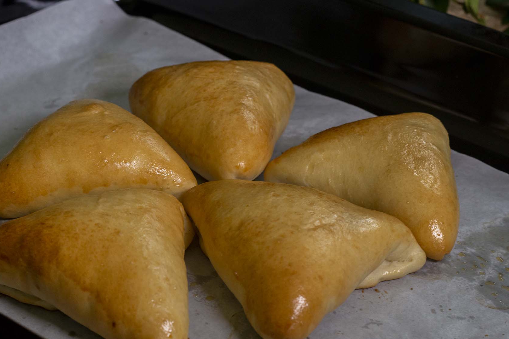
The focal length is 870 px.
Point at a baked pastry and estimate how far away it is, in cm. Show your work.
Pixel: (294, 251)
Edges: (199, 232), (418, 268)
Size in the image = √((418 - 199)² + (268 - 232)²) = 222 px
Actual size ≈ 11.0 cm
Depth = focal length · actual size / size in the image = 870 · 11.0 / 222 = 43.1 cm
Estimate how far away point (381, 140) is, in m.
0.489
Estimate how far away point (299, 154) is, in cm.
49.4
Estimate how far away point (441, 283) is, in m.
0.454
